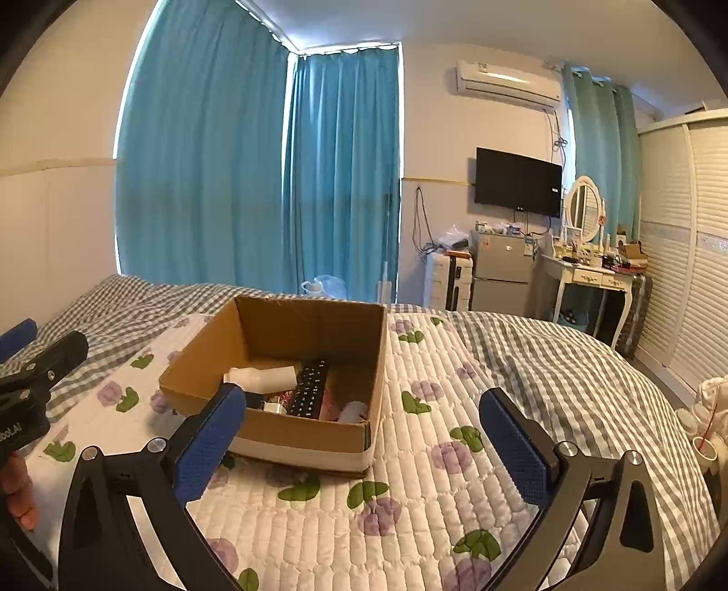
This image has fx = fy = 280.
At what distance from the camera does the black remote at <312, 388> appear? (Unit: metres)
approximately 0.331 metres
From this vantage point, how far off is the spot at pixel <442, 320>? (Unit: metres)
approximately 0.504 metres
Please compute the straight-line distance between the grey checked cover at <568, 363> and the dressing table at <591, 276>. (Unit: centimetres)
approximately 160.3 centimetres
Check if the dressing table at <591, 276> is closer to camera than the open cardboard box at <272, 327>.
no
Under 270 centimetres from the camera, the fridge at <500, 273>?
yes
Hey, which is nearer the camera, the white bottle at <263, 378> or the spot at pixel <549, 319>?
the white bottle at <263, 378>
